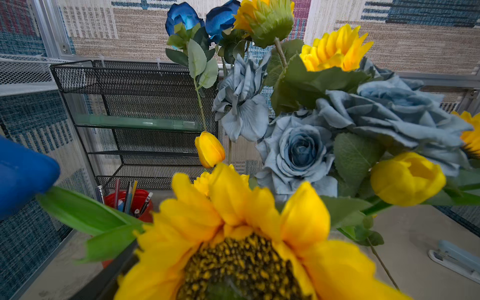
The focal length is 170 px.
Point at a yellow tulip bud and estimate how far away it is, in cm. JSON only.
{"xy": [407, 179], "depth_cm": 10.7}
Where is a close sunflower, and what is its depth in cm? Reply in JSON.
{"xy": [339, 45], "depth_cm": 15.7}
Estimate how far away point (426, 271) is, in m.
0.377
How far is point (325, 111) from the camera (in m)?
0.138
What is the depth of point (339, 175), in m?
0.140
